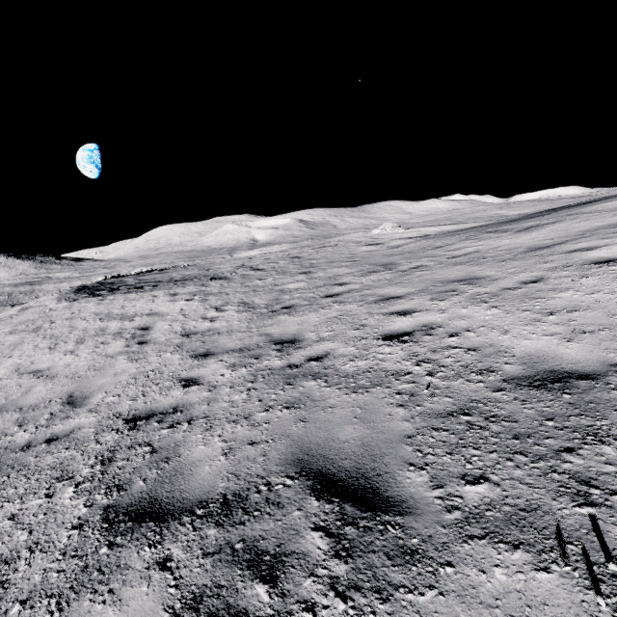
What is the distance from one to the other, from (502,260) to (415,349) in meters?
4.70

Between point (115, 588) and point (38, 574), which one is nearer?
point (115, 588)

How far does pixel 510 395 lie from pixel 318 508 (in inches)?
86.4

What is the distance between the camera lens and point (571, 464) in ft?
7.06

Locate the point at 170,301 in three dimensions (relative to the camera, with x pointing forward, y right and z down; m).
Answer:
(12.34, -5.54, -0.29)

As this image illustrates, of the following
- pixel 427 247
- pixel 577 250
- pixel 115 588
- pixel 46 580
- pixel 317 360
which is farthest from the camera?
pixel 427 247

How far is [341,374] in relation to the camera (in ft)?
14.5

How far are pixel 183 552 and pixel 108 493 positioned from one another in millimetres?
1400

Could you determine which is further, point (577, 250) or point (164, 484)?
point (577, 250)

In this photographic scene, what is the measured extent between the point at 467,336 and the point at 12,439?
724 centimetres

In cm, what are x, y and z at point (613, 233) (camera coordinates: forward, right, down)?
(687, 679, -166)

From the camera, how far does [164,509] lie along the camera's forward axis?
2607 millimetres

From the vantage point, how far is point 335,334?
233 inches

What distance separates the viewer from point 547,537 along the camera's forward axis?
1.72 meters

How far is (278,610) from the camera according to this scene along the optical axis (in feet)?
5.42

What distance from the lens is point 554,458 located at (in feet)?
7.30

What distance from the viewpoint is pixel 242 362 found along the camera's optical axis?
575 centimetres

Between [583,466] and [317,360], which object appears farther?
[317,360]

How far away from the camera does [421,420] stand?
9.78 ft

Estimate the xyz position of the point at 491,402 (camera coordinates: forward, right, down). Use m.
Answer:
(3.04, 1.80, 0.92)

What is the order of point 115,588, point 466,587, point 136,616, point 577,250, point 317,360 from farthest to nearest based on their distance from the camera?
1. point 577,250
2. point 317,360
3. point 115,588
4. point 136,616
5. point 466,587

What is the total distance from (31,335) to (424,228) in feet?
79.2

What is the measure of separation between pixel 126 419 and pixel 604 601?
5.24 metres
